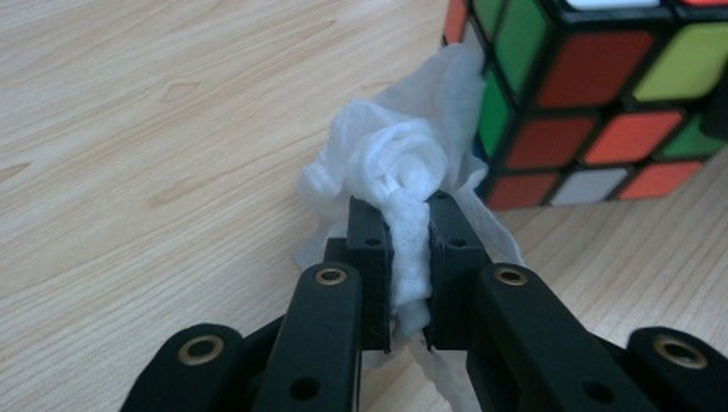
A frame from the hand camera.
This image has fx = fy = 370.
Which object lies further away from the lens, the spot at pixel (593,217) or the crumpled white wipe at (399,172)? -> The spot at pixel (593,217)
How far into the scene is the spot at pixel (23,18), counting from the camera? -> 0.219 m
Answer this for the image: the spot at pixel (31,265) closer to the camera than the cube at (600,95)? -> No
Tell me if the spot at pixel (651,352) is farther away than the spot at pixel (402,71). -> No
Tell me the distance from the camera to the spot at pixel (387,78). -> 0.206 m
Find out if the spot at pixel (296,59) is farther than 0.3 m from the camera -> No
